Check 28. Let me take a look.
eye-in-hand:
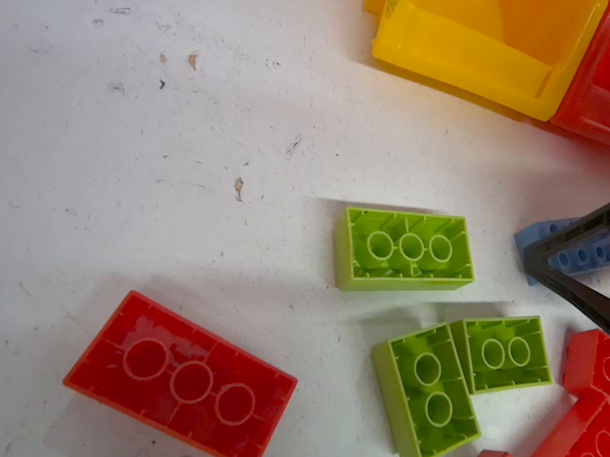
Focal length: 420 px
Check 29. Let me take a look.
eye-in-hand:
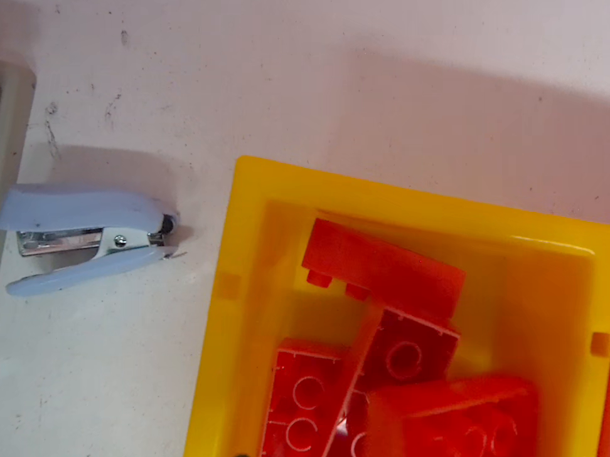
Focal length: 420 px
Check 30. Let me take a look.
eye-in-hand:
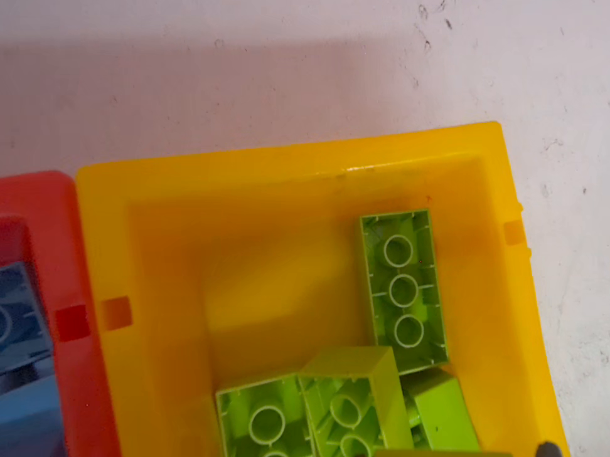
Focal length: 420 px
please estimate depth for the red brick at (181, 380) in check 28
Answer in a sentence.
Looking through the camera, the red brick at (181, 380) in check 28 is about 0.155 meters away.
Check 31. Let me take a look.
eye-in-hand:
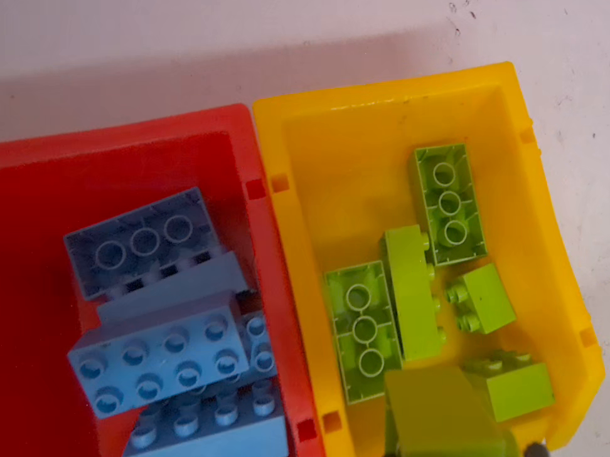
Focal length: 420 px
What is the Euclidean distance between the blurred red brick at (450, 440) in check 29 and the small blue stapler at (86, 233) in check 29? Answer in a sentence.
Between the blurred red brick at (450, 440) in check 29 and the small blue stapler at (86, 233) in check 29, the distance is 0.157 meters.
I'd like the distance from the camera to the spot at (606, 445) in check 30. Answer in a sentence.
The camera sees the spot at (606, 445) in check 30 at a depth of 0.192 meters.
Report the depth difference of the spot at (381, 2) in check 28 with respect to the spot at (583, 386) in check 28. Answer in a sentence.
The offset in depth of the spot at (381, 2) in check 28 relative to the spot at (583, 386) in check 28 is 0.061 meters.
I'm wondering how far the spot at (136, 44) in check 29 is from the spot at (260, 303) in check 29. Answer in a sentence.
The distance of the spot at (260, 303) in check 29 from the spot at (136, 44) in check 29 is about 0.137 meters.
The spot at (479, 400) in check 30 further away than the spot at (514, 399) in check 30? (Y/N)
Y
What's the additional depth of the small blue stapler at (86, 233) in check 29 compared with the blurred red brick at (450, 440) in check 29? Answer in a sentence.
From the camera, the small blue stapler at (86, 233) in check 29 is more distant than the blurred red brick at (450, 440) in check 29 by 0.062 meters.
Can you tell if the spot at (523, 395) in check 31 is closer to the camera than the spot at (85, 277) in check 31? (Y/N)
Y
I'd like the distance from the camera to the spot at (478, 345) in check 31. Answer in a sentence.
Looking through the camera, the spot at (478, 345) in check 31 is about 0.232 meters away.
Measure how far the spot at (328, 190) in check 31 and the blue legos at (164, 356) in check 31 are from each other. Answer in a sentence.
As the crow flies, the spot at (328, 190) in check 31 to the blue legos at (164, 356) in check 31 is 0.114 meters.
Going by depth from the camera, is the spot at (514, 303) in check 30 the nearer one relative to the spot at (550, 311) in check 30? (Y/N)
Y
